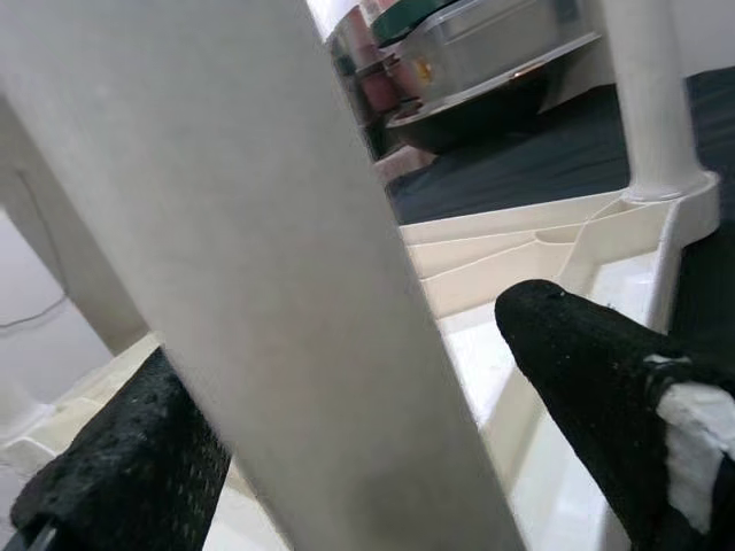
Range to the leg at (265, 265)? Answer in centimetres. Answer in JSON.
Answer:
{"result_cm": 5.9}
Less than 200 cm from the camera: is that where the spot at pixel (438, 22) is? Answer in JSON.
Answer:
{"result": true}
Can you measure the spot at pixel (215, 476) to the leg at (265, 265)? Answer in centimetres. Answer in JSON.
Answer:
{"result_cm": 3.9}
